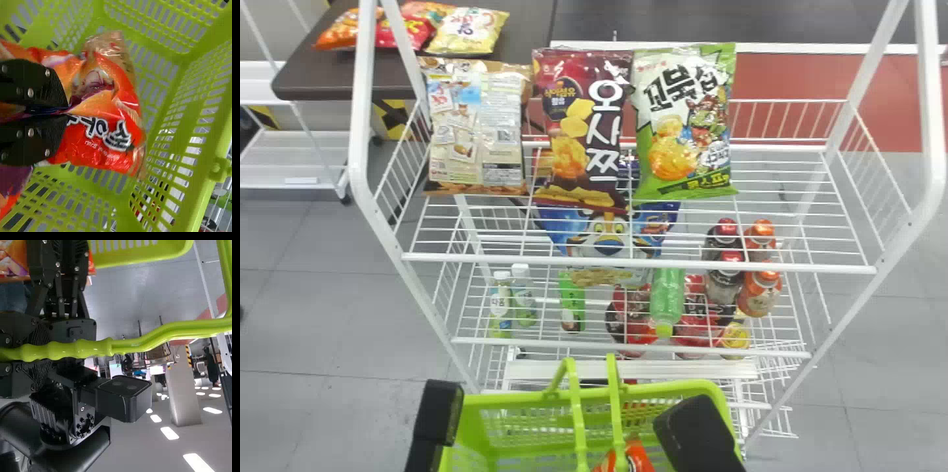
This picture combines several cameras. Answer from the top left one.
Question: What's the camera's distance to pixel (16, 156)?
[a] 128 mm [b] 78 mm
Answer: [a] 128 mm

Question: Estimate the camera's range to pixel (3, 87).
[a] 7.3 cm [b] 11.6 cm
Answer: [b] 11.6 cm

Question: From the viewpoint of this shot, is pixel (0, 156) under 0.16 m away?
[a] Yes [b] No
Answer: [a] Yes

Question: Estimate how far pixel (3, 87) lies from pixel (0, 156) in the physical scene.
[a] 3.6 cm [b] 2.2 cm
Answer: [a] 3.6 cm

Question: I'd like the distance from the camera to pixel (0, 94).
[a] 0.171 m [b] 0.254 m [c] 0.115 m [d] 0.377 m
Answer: [c] 0.115 m

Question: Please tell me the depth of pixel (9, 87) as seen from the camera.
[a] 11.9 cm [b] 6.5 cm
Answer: [a] 11.9 cm

